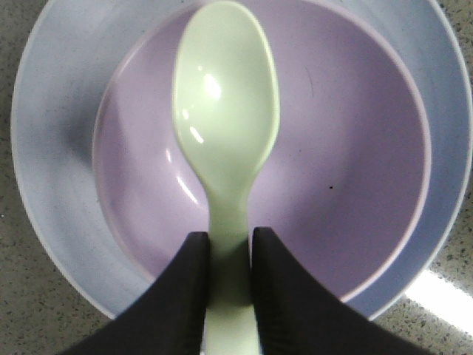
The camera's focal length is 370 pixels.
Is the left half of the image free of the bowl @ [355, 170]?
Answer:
yes
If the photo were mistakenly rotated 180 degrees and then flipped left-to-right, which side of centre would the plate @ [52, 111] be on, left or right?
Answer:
left
